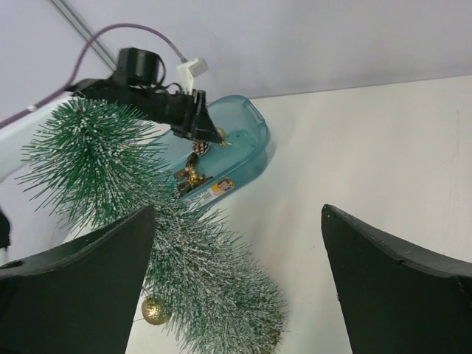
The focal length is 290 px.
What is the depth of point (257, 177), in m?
0.62
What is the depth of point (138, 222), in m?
0.12
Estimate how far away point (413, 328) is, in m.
0.07
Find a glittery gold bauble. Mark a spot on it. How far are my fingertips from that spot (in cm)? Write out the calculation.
Where the fingertips would meet: pixel (236, 211), depth ≈ 14.9 cm
Glittery gold bauble: pixel (155, 313), depth ≈ 34.1 cm
Ahead = object depth − fingertip depth = 34.1 − 14.9 = 19.2 cm
Right of the fingertips ≈ -9.9 cm
Down from the fingertips ≈ 14.4 cm
Total distance = √(ahead² + right² + down²) = √(19.2² + (-9.9)² + 14.4²) = 26.0 cm
